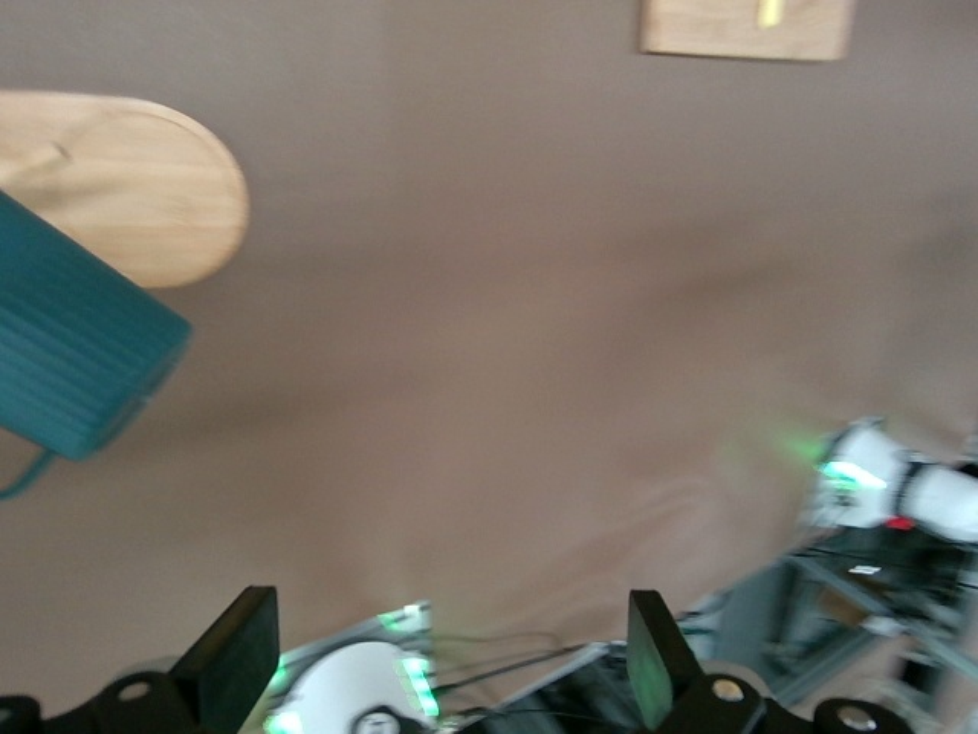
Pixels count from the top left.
gripper advance to level with the cup at <77, 361>: 7.5 cm
horizontal and vertical TCP correction for the cup at <77, 361>: Left: 15.6 cm; up: 6.1 cm
